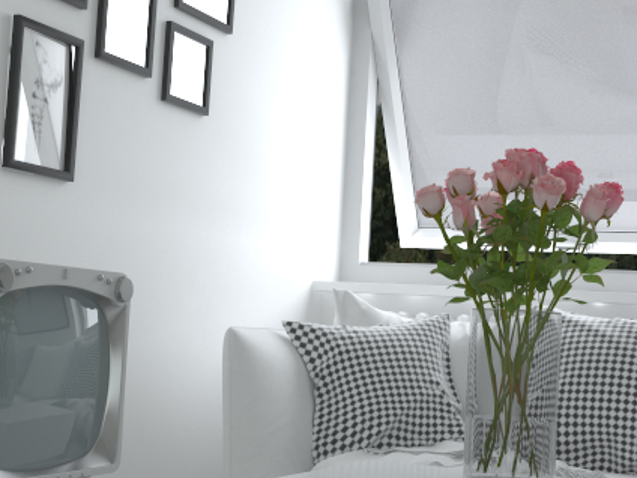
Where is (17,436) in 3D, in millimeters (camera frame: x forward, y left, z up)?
(2104, 470, -309)

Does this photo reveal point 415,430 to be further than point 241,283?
No

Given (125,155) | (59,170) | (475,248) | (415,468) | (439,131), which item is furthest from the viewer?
(439,131)

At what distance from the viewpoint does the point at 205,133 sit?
344cm

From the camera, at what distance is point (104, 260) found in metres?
3.02

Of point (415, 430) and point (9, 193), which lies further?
point (415, 430)

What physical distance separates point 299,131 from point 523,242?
1.83 metres

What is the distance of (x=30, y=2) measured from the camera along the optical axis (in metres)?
2.75

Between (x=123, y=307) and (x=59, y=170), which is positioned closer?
(x=123, y=307)

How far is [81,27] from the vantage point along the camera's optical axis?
292cm

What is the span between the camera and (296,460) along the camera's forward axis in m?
3.18

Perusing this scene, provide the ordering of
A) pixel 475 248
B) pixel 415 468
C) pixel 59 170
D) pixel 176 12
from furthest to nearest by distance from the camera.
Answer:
1. pixel 176 12
2. pixel 59 170
3. pixel 415 468
4. pixel 475 248

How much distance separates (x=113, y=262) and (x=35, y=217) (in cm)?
32

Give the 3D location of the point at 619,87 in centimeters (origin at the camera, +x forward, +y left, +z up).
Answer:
(413, -94, 47)

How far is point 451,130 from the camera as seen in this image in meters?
4.41

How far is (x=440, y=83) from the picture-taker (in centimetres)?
435

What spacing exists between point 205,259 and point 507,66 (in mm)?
1334

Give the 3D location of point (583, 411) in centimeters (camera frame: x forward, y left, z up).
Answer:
(327, -66, -43)

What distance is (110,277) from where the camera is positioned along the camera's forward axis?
7.58 ft

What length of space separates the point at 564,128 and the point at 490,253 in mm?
1923

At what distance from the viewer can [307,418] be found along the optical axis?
324 centimetres

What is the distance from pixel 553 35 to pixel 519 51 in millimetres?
126

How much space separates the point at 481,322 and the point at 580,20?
6.63ft
